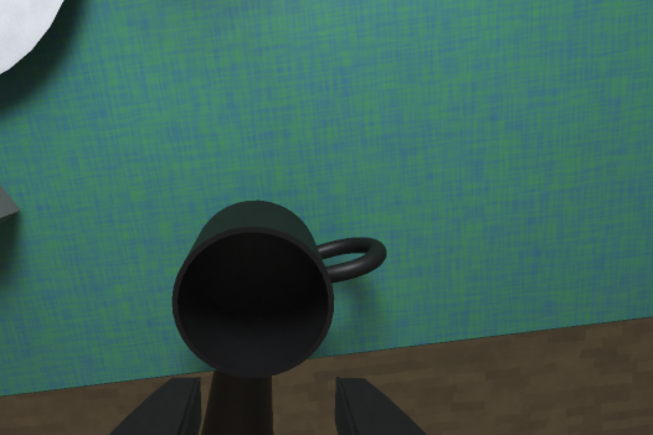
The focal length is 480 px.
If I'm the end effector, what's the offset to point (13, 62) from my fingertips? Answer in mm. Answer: 145 to the left, 111 up and 165 forward
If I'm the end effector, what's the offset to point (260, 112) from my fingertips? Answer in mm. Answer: 5 to the left, 85 up and 186 forward
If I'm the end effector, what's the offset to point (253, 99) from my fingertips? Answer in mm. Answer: 9 to the left, 92 up and 186 forward
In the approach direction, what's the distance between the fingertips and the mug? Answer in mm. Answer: 183
